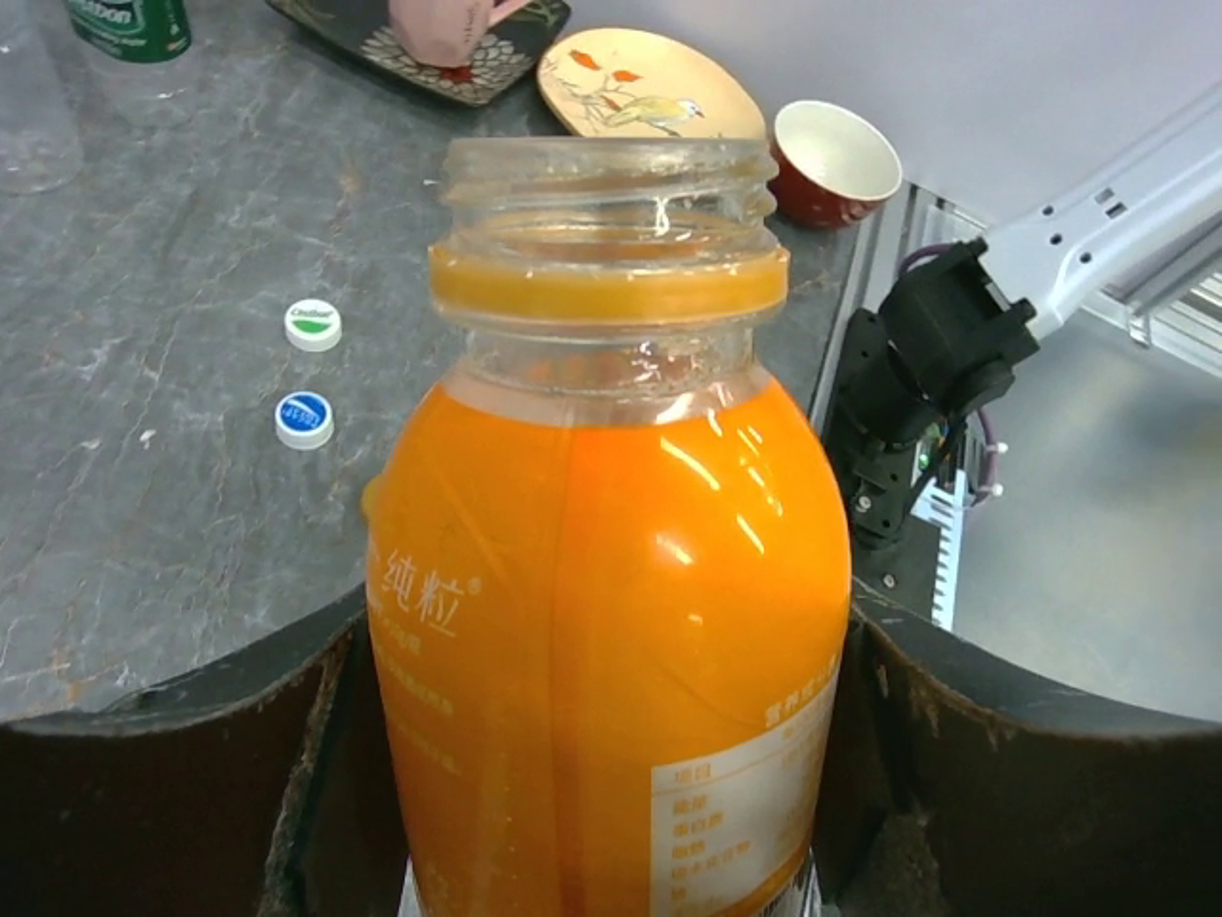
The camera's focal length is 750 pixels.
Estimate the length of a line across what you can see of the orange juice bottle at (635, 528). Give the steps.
Actual span ≈ 5.6 cm
Edges: (371, 528), (844, 528)
Span in the image = 844 − 371 = 473 px
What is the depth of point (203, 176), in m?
0.491
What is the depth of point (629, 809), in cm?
7.6
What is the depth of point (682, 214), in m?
0.073
